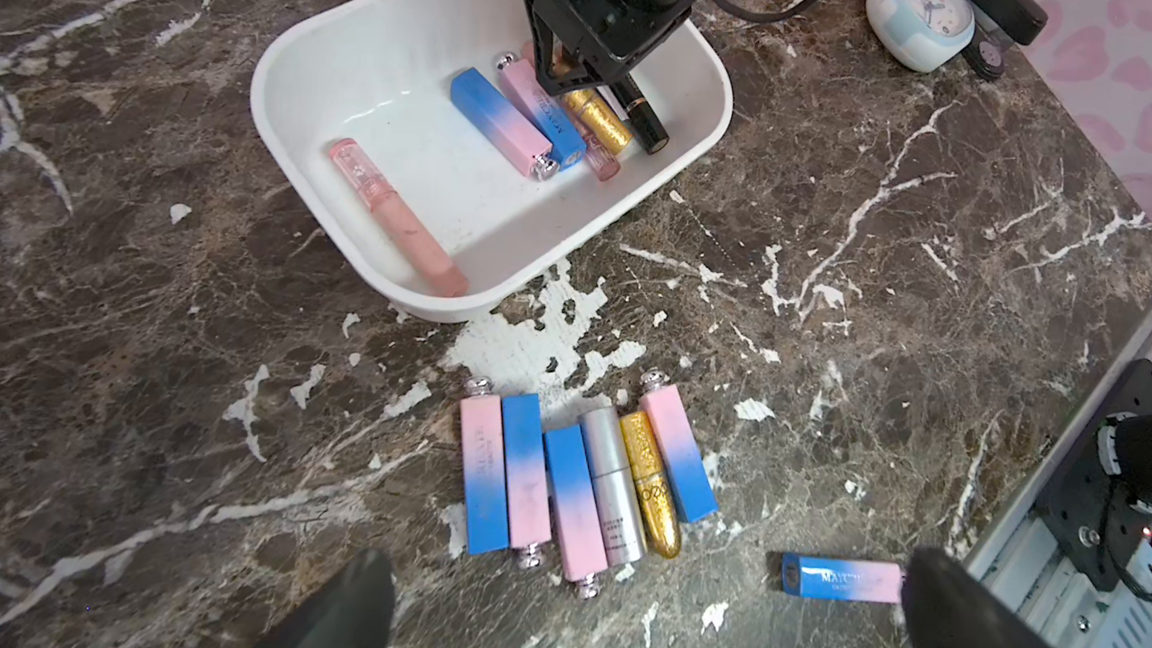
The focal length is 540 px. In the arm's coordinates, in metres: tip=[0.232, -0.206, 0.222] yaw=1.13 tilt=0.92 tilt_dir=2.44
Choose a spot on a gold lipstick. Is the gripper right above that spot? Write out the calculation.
Gold lipstick: at (659, 516)
Spot straight below the gripper: (520, 537)
Gap right in the picture ≈ 0.072 m
Gap up in the picture ≈ 0.009 m
Picture right, in the arm's axes = (cos(yaw), sin(yaw)) = (cos(1.13), sin(1.13)) = (0.427, 0.904)
Picture up, in the arm's axes = (-sin(yaw), cos(yaw)) = (-0.904, 0.427)
Move = gap right × picture right + gap up × picture up = 0.072 × (0.427, 0.904) + 0.009 × (-0.904, 0.427) = (0.023, 0.069) m
Target = tip + move = (0.232, -0.206) + (0.023, 0.069) = (0.255, -0.137) m
Distance to move = √(0.023² + 0.069²) = 0.073 m
Lined up (within 0.02 m)? 0.073 ≥ 0.02, so no
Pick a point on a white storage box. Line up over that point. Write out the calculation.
White storage box: at (352, 76)
Spot straight below the gripper: (520, 537)
Gap right in the picture ≈ -0.116 m
Gap up in the picture ≈ 0.224 m
Picture right, in the arm's axes = (cos(yaw), sin(yaw)) = (cos(1.13), sin(1.13)) = (0.427, 0.904)
Picture up, in the arm's axes = (-sin(yaw), cos(yaw)) = (-0.904, 0.427)
Move = gap right × picture right + gap up × picture up = -0.116 × (0.427, 0.904) + 0.224 × (-0.904, 0.427) = (-0.252, -0.009) m
Target = tip + move = (0.232, -0.206) + (-0.252, -0.009) = (-0.020, -0.215) m
Distance to move = √((-0.252)² + (-0.009)²) = 0.252 m
Lined up to begin with (within 0.02 m)? 0.252 ≥ 0.02, so no
